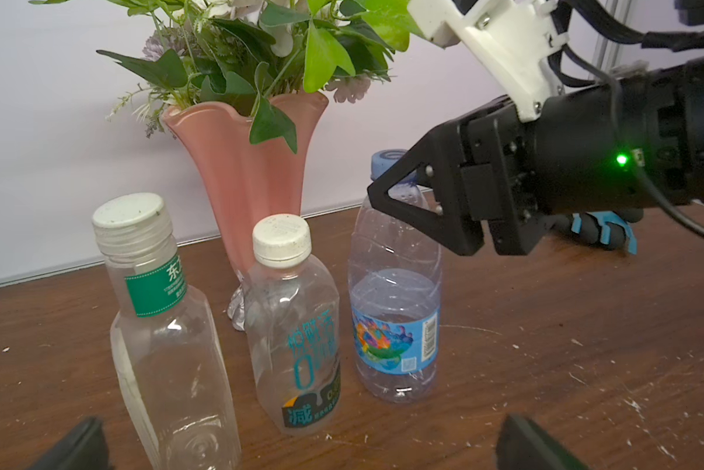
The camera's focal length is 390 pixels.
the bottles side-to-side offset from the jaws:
left: 2.8 inches
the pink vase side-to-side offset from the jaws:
left: 1.5 inches
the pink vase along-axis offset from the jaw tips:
9.8 inches
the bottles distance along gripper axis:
4.4 inches
